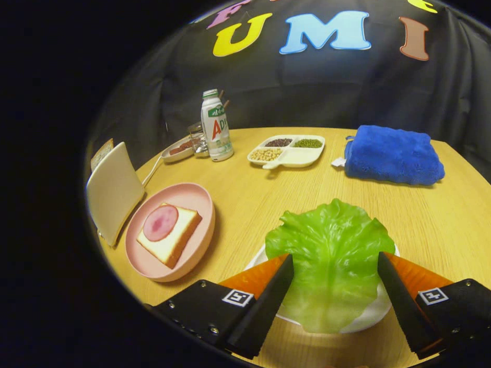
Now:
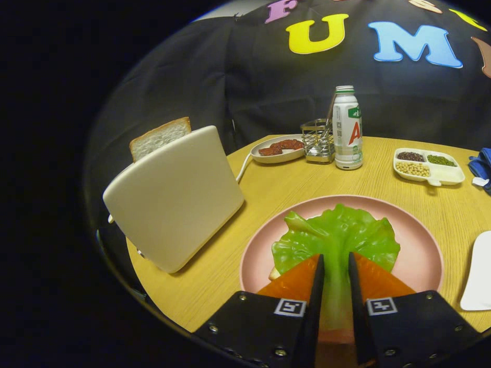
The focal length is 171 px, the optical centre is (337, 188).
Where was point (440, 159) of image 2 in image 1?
[311, 142]
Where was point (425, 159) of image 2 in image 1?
[290, 144]
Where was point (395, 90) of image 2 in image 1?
[292, 79]
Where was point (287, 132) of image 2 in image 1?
hidden
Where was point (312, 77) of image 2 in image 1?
[224, 77]
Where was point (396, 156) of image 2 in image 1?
[262, 144]
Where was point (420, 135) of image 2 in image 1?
[319, 120]
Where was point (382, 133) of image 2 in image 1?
[282, 122]
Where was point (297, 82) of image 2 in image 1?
[213, 84]
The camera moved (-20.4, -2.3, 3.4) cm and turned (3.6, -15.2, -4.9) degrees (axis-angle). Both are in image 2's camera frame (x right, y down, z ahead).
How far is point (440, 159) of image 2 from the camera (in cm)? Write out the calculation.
In image 1: (311, 142)
Lens distortion: too large to triangulate
Depth ≈ 35.8 cm
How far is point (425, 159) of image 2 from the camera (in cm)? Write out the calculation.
In image 1: (290, 144)
Lens distortion: too large to triangulate
Depth ≈ 35.5 cm
